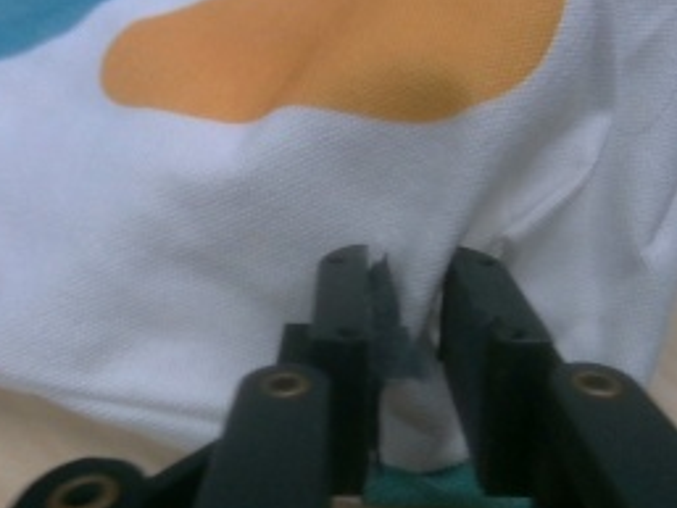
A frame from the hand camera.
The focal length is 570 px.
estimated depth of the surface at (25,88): 15.2 cm
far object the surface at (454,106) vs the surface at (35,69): The surface at (35,69)
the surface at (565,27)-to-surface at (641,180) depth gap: 2.9 cm
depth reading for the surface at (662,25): 10.9 cm
